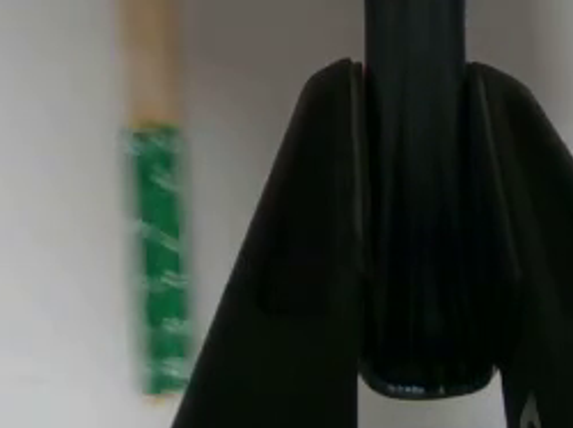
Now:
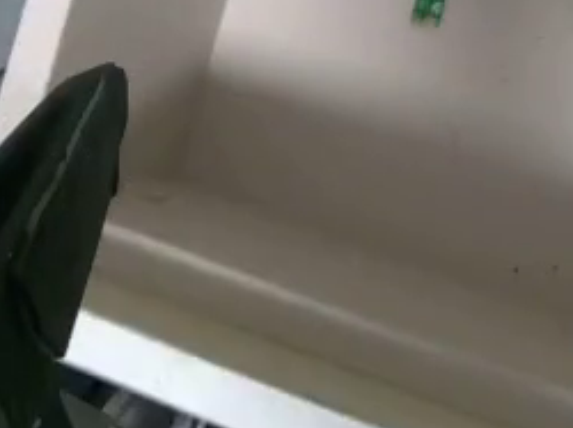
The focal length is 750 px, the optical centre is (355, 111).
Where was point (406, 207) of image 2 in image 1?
out of view
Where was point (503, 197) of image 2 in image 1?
out of view
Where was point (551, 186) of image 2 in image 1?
out of view
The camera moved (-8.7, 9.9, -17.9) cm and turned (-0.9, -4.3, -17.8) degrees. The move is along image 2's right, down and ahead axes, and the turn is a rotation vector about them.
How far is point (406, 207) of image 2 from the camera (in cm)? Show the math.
Match in image 1: out of view, so can't triangulate
Estimated depth ≈ 39.0 cm
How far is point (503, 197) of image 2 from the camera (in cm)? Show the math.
Match in image 1: out of view, so can't triangulate
Estimated depth ≈ 38.2 cm
